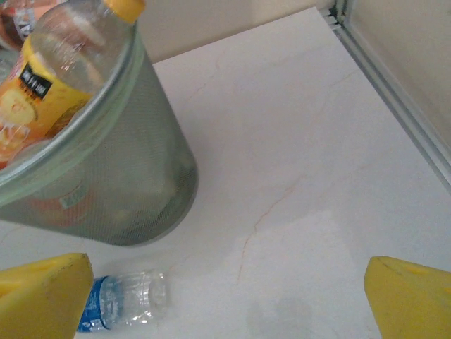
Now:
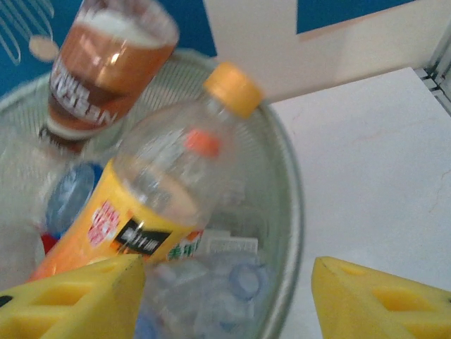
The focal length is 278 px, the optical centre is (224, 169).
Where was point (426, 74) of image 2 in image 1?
[330, 13]
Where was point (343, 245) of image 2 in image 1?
[252, 144]
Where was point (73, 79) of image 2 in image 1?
out of view
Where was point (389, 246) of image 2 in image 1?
[286, 141]
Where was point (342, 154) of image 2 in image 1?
[256, 79]
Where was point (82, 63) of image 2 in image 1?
out of view
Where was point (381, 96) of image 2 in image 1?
[291, 32]
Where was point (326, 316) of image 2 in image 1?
on the gripper
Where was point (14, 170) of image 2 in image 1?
out of view
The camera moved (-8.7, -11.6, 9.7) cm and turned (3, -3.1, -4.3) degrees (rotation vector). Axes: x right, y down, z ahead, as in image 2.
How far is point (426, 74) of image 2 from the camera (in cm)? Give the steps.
In image 1: (330, 13)
Lens distortion: small
With the camera's turn undone = (330, 13) rotated by (-3, 3.1, 4.3) degrees = (355, 37)
Disparity in x = 355 − 426 = -71 px
Pixels from centre = 355 − 224 = 131 px
Depth = (focal length × move right − pixels from centre × move ahead) ÷ disparity = (278 × (-8.7) − 131 × 9.7) ÷ (-71) = (-2418.6 − 1270.7) ÷ (-71) = -3689.3 ÷ (-71) = 52.0 cm
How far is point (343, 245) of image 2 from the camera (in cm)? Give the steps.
In image 1: (252, 144)
Lens distortion: small
With the camera's turn undone = (252, 144) rotated by (-3, 3.1, 4.3) degrees = (268, 161)
Disparity in y = 161 − 245 = -84 px
Pixels from centre = 161 − 169 = -8 px
Depth = (focal length × move down − pixels from centre × move ahead) ÷ disparity = (278 × (-11.6) − (-8) × 9.7) ÷ (-84) = (-3224.8 − (-77.6)) ÷ (-84) = -3147.2 ÷ (-84) = 37.5 cm
